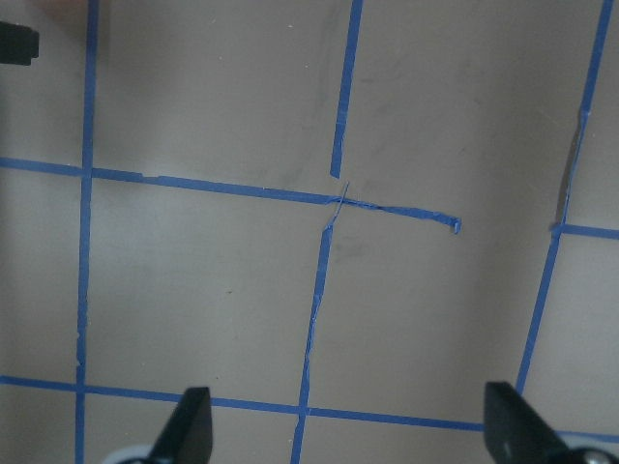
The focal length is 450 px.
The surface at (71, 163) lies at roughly 0.442 m from the camera.
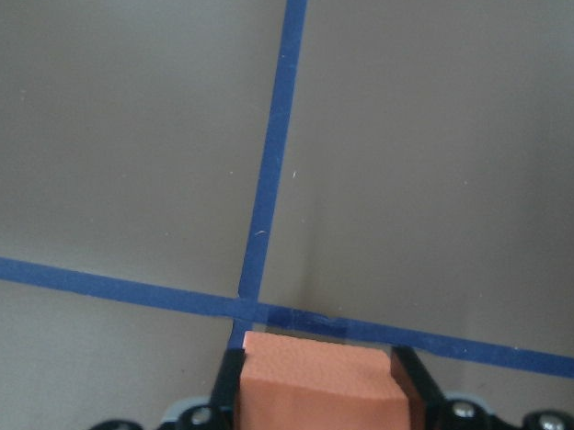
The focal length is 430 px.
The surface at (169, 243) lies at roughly 0.202 m from the camera.
